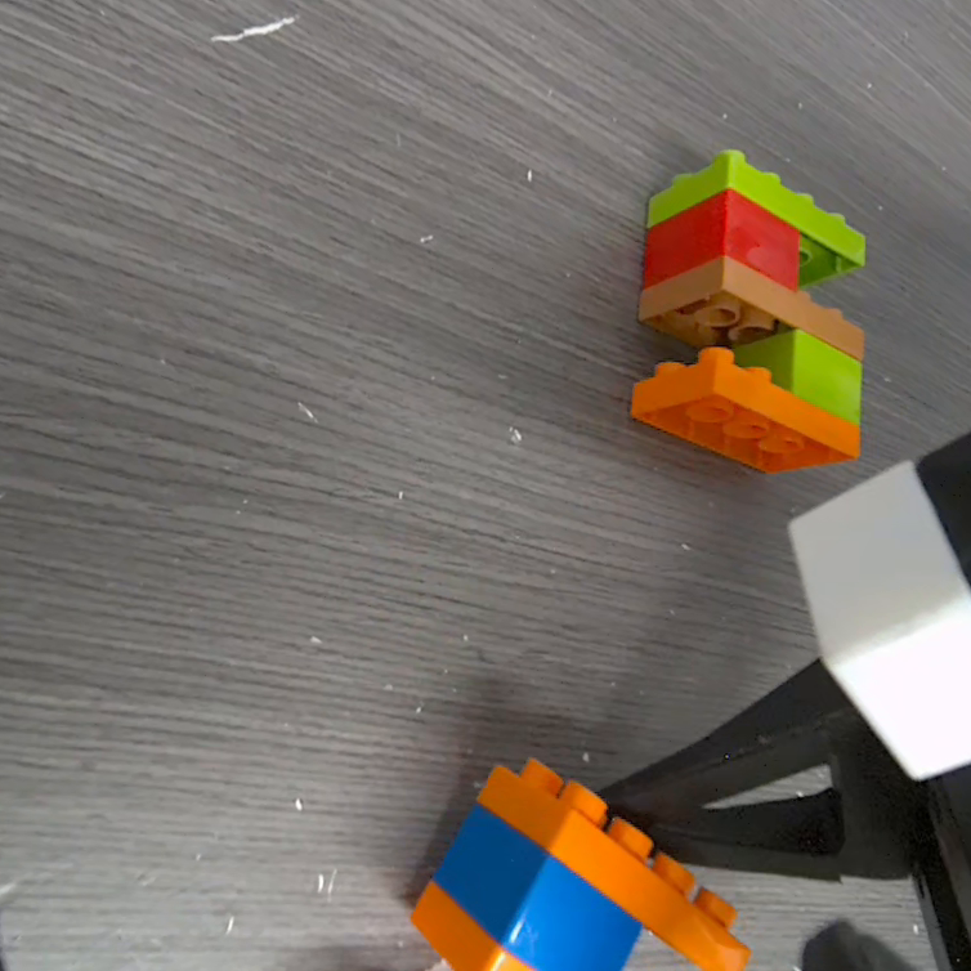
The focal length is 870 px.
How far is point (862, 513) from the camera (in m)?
0.128
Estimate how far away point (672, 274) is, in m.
0.254
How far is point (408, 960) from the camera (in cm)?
20.0
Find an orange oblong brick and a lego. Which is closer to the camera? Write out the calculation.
Orange oblong brick: at (694, 925), depth ≈ 19.0 cm
Lego: at (712, 405), depth ≈ 24.0 cm
Depths: 19.0 < 24.0
Answer: orange oblong brick
